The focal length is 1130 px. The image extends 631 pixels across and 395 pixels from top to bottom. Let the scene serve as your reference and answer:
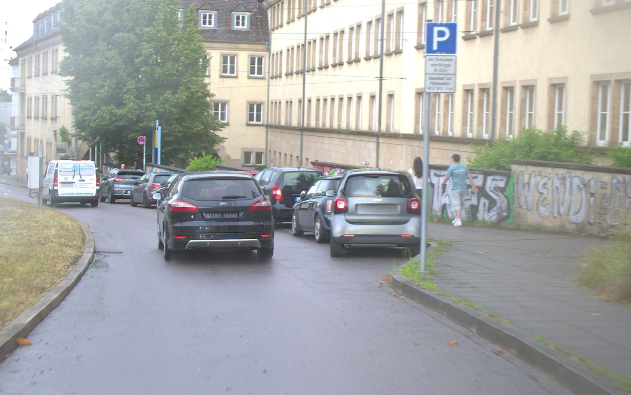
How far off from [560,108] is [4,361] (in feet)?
92.9

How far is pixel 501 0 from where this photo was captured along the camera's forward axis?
41.1 m

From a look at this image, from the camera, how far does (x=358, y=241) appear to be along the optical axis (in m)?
19.3

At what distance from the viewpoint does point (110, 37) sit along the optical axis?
63662 millimetres

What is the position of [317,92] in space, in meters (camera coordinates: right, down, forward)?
(0.26, -6.77, 76.18)

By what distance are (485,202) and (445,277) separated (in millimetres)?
14540

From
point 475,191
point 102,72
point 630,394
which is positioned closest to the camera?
point 630,394

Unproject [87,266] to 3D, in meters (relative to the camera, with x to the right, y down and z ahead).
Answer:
(-3.30, 1.06, 16.44)

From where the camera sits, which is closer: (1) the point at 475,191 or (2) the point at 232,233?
(2) the point at 232,233

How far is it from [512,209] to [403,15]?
29.7 metres

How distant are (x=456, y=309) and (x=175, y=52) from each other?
58.8m

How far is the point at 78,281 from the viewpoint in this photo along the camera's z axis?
14.3 metres

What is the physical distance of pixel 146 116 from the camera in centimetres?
6499

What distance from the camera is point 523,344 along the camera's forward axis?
29.7 ft

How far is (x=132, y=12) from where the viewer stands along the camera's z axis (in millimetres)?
69496

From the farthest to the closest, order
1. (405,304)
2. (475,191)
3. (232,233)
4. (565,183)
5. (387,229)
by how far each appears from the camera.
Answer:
(475,191) → (565,183) → (387,229) → (232,233) → (405,304)

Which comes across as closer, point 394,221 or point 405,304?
point 405,304

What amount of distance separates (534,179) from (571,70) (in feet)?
31.4

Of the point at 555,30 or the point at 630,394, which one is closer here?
the point at 630,394

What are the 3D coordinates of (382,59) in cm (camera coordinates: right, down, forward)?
(353, -686, 5801)

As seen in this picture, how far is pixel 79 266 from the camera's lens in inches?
639

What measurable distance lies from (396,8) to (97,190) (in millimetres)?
18971

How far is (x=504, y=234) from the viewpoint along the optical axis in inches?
886
